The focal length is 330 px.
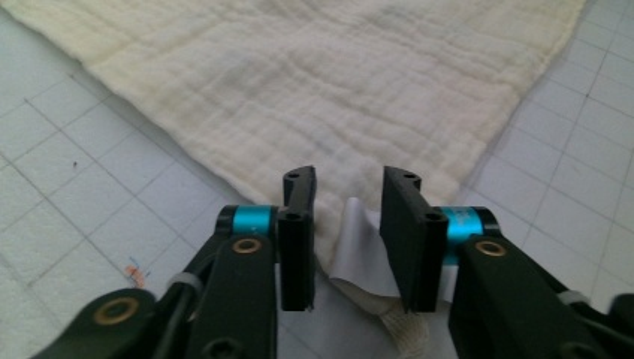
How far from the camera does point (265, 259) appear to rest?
0.07m

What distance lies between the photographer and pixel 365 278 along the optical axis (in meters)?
0.09

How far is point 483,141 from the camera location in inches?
5.20

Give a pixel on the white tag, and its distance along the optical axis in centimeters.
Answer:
(359, 247), 9.0 centimeters

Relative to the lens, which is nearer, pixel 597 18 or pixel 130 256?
pixel 130 256

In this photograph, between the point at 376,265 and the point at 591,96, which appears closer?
the point at 376,265

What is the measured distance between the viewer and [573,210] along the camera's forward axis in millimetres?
119

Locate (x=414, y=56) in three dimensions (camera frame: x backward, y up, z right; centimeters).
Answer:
(-15.5, 5.9, 4.7)

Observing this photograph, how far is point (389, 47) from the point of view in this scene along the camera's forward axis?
157 mm

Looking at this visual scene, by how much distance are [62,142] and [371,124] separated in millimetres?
122

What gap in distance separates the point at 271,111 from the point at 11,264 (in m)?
0.10

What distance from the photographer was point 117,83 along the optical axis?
0.462 feet

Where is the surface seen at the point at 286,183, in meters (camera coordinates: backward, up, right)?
(-0.090, -0.001, -0.009)

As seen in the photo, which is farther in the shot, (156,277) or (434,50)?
(434,50)

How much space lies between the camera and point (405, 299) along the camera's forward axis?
0.07m

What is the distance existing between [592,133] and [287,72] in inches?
5.26

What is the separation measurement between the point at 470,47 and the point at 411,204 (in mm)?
123

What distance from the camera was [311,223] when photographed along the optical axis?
76mm
